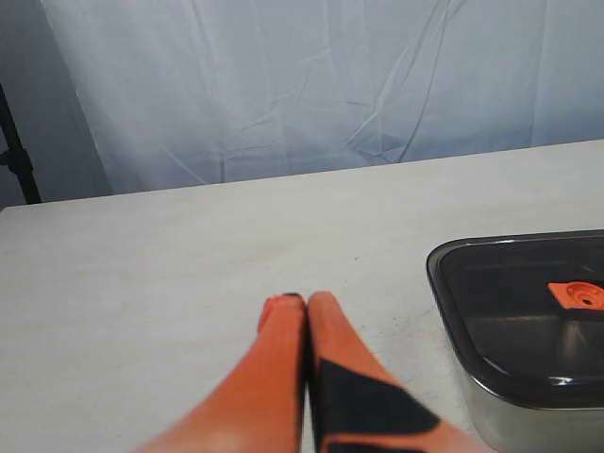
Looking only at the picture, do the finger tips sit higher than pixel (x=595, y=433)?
Yes.
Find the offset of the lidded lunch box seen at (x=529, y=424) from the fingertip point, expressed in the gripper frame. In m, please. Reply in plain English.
Approximately 0.125 m right, 0.131 m down and 0.099 m forward.
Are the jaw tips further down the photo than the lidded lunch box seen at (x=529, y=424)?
No.
